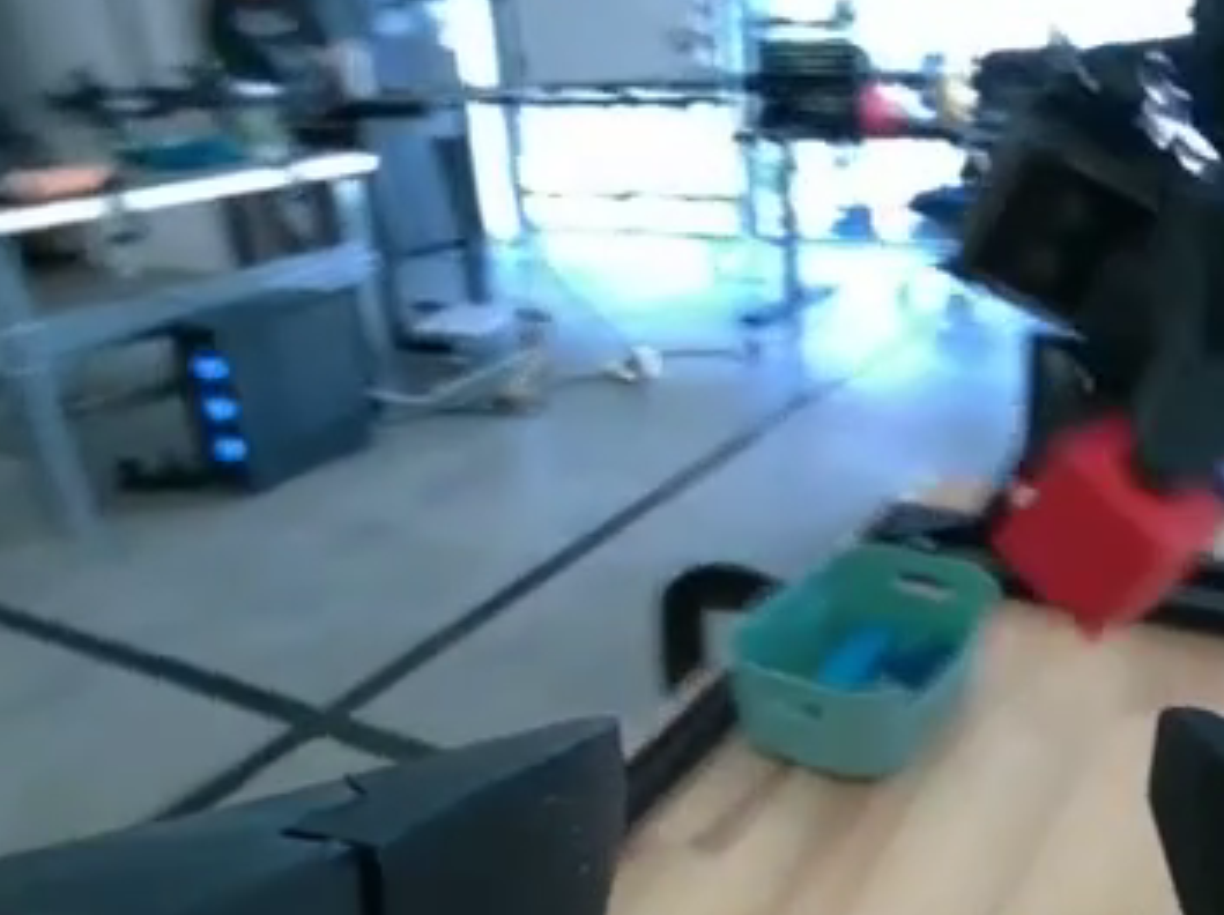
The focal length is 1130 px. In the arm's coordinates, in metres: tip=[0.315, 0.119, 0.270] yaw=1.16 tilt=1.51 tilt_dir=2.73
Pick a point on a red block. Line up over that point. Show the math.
Red block: at (1097, 538)
Going straight down, the gripper lands: below the picture
Offset right in the picture ≈ 0.054 m
Offset up in the picture ≈ 0.121 m
Picture right, in the arm's axes = (cos(yaw), sin(yaw)) = (cos(1.16), sin(1.16)) = (0.399, 0.917)
Picture up, in the arm's axes = (-sin(yaw), cos(yaw)) = (-0.917, 0.399)
Move = offset right · picture right + offset up · picture up = 0.054 · (0.399, 0.917) + 0.121 · (-0.917, 0.399) = (-0.089, 0.098) m
New position = tip + move = (0.315, 0.119) + (-0.089, 0.098) = (0.226, 0.217) m
Distance to move = √((-0.089)² + 0.098²) = 0.132 m
Lined up before the move (within 0.02 m)? 0.132 ≥ 0.02, so no
